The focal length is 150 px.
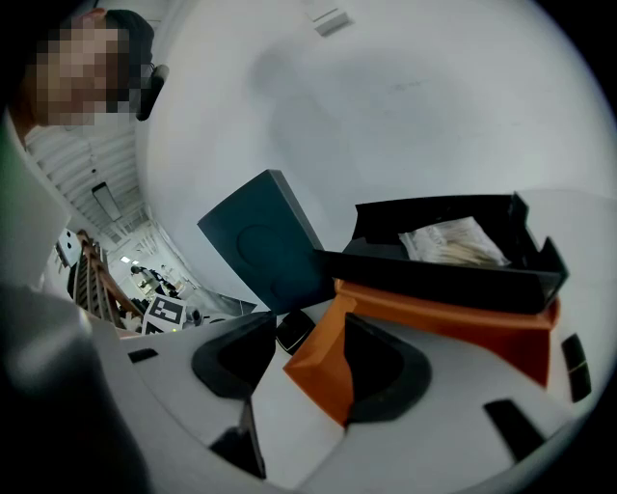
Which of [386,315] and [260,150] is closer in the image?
[386,315]

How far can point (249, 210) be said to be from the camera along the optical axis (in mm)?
189

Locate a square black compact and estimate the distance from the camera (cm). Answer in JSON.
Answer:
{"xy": [294, 331], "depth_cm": 22.1}

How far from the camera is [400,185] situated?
0.321 metres

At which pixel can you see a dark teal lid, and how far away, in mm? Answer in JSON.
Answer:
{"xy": [265, 246], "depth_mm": 214}

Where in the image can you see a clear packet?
(448,242)

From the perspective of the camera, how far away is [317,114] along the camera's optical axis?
298 millimetres

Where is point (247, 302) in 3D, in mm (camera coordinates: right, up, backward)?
(-797, -737, -1728)

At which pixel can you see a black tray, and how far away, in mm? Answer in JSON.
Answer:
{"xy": [434, 265], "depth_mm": 88}

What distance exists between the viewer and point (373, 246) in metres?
0.196

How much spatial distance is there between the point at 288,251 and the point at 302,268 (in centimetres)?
3.8

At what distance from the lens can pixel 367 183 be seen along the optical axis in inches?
14.07

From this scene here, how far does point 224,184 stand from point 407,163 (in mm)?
711

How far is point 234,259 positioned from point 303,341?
0.174 meters

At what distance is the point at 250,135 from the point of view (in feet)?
1.319

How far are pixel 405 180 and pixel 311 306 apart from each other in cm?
36.9

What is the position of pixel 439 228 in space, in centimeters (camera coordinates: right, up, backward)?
(13.7, 1.8, -12.2)

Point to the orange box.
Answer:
[453,319]

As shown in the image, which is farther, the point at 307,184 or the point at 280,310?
the point at 307,184

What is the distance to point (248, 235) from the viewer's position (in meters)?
0.207

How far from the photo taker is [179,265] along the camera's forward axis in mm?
2833

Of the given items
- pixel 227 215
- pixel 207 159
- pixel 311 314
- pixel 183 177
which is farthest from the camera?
pixel 183 177
